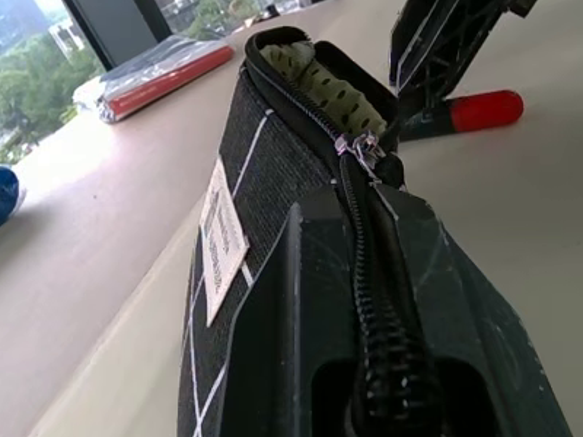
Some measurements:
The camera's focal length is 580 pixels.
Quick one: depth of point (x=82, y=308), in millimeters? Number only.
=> 321
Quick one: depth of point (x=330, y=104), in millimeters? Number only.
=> 168
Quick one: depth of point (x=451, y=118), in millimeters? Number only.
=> 288
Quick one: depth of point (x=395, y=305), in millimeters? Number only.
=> 68
